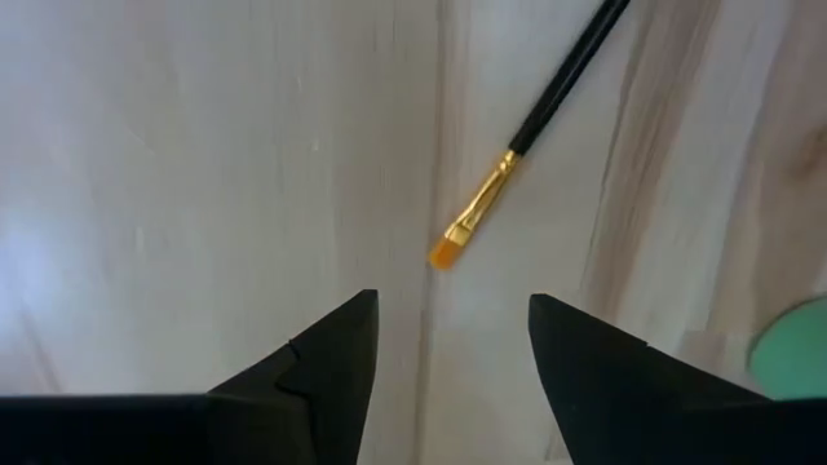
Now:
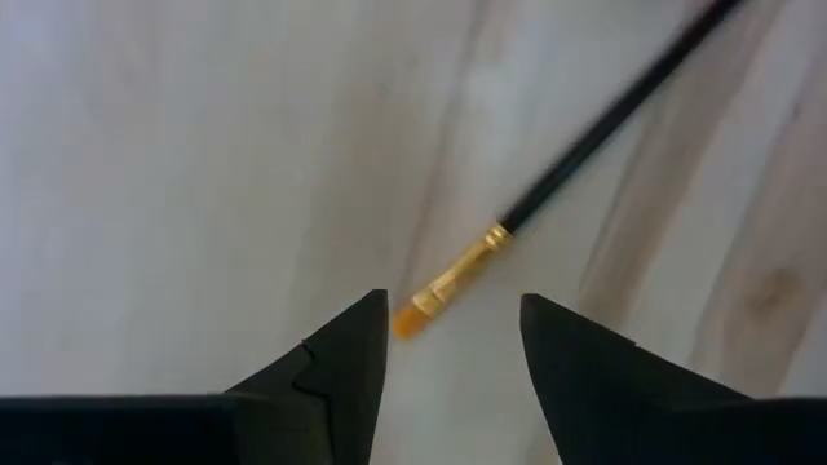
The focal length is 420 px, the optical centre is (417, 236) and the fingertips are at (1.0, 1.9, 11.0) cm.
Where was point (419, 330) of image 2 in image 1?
[457, 257]
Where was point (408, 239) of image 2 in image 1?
[428, 181]
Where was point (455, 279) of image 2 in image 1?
[478, 209]
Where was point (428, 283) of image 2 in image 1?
[455, 217]
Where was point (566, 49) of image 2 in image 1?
out of view
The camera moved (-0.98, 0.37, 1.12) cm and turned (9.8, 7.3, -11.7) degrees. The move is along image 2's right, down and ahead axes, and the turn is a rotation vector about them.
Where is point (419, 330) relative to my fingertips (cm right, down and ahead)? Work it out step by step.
Same point in image 1: (457, 257)
Lens distortion: small
Without the rotation = (457, 257) rotated by (-9.8, -7.3, 11.7) degrees = (391, 332)
Parallax in x = 391 - 419 = -28 px
Pixels from centre = 391 - 417 = -26 px
Depth = (focal length · move right - pixels from centre · move ahead) / parallax = (420 · (-0.98) - (-26) · 1.12) / (-28) = (-411.6 - (-29.12)) / (-28) = -382.48 / (-28) = 13.7 cm
Right of the camera = (x - centre x) · depth / focal length = (419 - 417) · 13.7 / 420 = 0.1 cm
Down from the camera = (y - centre y) · depth / focal length = (330 - 236) · 13.7 / 420 = 3.1 cm
Offset = (right, down, depth) - fingertips = (0.1, 3.1, 13.7) - (1.0, 1.9, 11.0) = (-0.9, 1.2, 2.7) cm
Between the fingers? no
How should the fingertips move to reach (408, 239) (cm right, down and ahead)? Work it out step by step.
Same point in image 1: (428, 181)
Lens distortion: small
Without the rotation = (428, 181) rotated by (-9.8, -7.3, 11.7) degrees = (378, 251)
Parallax in x = 378 - 408 = -30 px
Pixels from centre = 378 - 417 = -39 px
Depth = (focal length · move right - pixels from centre · move ahead) / parallax = (420 · (-0.98) - (-39) · 1.12) / (-30) = (-411.6 - (-43.68)) / (-30) = -367.92 / (-30) = 12.3 cm
Right of the camera = (x - centre x) · depth / focal length = (408 - 417) · 12.3 / 420 = -0.3 cm
Down from the camera = (y - centre y) · depth / focal length = (239 - 236) · 12.3 / 420 = 0.1 cm
Offset = (right, down, depth) - fingertips = (-0.3, 0.1, 12.3) - (1.0, 1.9, 11.0) = (-1.3, -1.8, 1.3) cm
Between the fingers? no
